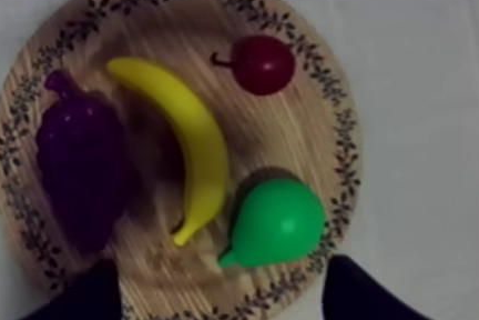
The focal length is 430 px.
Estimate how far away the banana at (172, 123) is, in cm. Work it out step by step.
Real span ≈ 12.6 cm
Edges: (148, 60), (210, 220)
Span in the image = √((210 - 148)² + (220 - 60)²) = 172 px
Distance from the camera = focal length · real span / span in the image = 430 · 12.6 / 172 = 31.5 cm
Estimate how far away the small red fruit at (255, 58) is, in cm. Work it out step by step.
Real span ≈ 4.9 cm
Edges: (236, 43), (286, 84)
Span in the image = √((286 - 236)² + (84 - 43)²) = 65 px
Distance from the camera = focal length · real span / span in the image = 430 · 4.9 / 65 = 32.4 cm
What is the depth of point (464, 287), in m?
0.45
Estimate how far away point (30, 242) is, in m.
0.30
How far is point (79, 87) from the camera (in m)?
0.30
